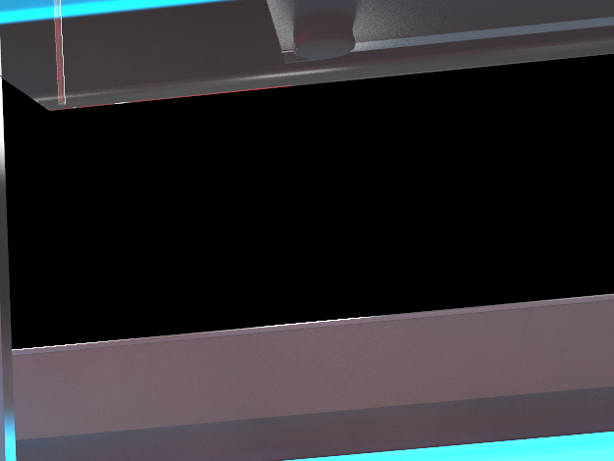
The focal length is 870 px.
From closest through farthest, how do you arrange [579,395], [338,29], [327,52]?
1. [338,29]
2. [327,52]
3. [579,395]

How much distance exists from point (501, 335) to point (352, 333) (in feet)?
0.83

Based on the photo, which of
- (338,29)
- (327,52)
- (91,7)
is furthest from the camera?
(327,52)

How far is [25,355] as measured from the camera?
1534 mm

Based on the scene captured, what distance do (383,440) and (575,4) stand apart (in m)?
1.15

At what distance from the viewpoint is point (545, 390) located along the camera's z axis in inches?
57.8

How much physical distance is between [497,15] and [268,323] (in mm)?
1687

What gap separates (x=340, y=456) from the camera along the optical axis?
1.65 meters

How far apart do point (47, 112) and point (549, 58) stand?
186 centimetres

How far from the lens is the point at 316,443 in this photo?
1680 millimetres

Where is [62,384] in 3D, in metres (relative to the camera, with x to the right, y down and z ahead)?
(-0.42, 0.26, 1.52)

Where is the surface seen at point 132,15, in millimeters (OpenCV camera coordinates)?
(-127, -157, 634)

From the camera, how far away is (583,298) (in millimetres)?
1478

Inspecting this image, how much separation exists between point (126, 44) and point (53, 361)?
3.16ft

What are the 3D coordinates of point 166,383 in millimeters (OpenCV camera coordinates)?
(-242, 262, 1512)

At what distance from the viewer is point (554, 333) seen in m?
1.48

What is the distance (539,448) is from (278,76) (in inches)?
38.5

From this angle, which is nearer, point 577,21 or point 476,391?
point 577,21

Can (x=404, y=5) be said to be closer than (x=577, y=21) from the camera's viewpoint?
Yes

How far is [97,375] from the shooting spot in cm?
152

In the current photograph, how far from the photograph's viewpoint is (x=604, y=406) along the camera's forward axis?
1.65m

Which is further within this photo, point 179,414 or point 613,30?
point 179,414

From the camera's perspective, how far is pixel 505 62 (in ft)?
2.73
